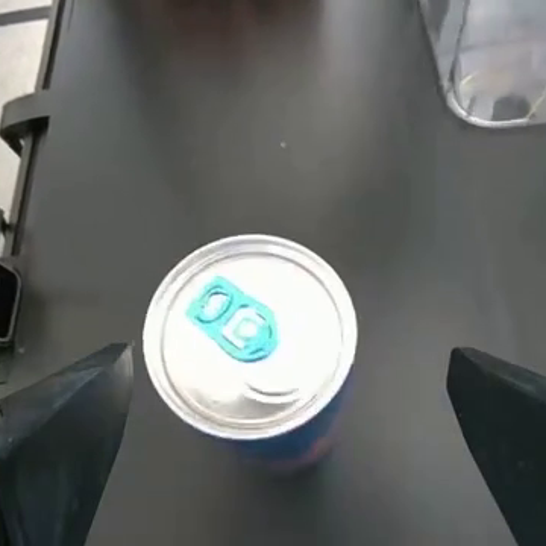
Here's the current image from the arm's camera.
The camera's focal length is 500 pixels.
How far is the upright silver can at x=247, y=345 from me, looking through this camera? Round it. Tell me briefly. Maybe 0.12 m.
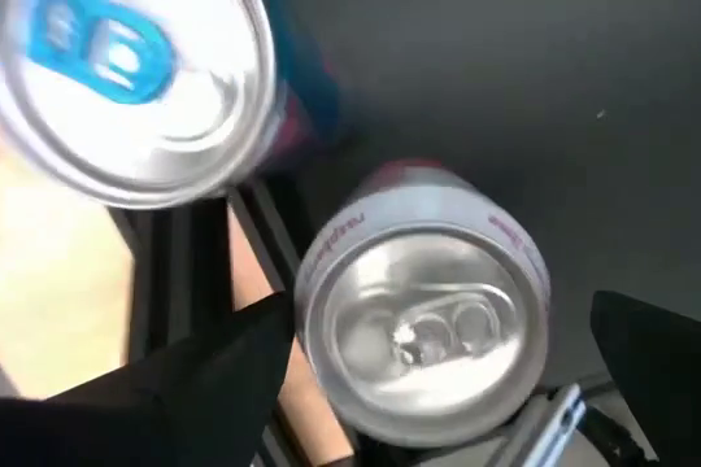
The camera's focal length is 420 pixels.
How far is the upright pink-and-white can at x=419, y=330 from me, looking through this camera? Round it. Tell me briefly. Maybe 0.09 m.
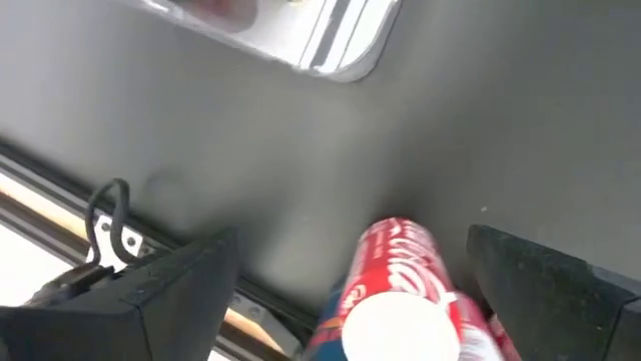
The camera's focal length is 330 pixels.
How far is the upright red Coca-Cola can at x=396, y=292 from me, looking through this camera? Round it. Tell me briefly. Maybe 0.15 m.
